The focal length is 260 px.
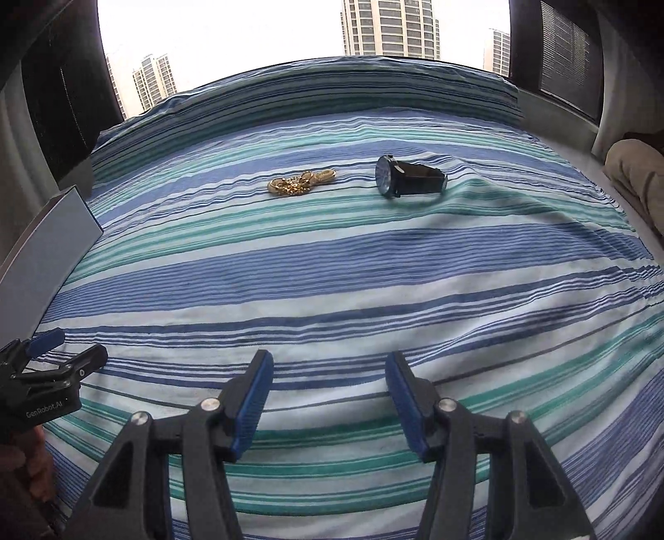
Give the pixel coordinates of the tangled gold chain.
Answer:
(301, 183)

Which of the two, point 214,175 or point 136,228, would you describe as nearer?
point 136,228

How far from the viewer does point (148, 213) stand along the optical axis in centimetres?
28.8

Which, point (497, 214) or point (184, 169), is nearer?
point (497, 214)

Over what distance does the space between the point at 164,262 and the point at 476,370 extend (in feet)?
0.895

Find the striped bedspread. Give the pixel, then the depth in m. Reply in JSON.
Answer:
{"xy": [332, 270], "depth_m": 0.182}

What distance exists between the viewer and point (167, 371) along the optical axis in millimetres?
143

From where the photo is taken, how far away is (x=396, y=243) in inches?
7.55

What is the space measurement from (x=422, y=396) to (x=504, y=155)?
0.416 metres

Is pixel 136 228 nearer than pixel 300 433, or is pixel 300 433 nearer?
pixel 300 433

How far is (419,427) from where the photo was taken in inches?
2.72

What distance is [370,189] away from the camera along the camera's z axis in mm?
245

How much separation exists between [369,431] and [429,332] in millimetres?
68

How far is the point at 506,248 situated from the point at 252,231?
225 mm

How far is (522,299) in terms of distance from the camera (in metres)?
0.147

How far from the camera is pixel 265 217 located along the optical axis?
234 mm

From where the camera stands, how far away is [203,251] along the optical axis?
8.43 inches

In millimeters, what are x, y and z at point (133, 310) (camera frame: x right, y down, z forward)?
(-176, 21, 180)

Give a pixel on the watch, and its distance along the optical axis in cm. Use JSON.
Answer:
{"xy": [409, 180], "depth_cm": 21.3}

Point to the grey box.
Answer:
[46,254]

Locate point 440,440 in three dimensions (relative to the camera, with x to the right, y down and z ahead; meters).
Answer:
(0.035, 0.048, 0.063)
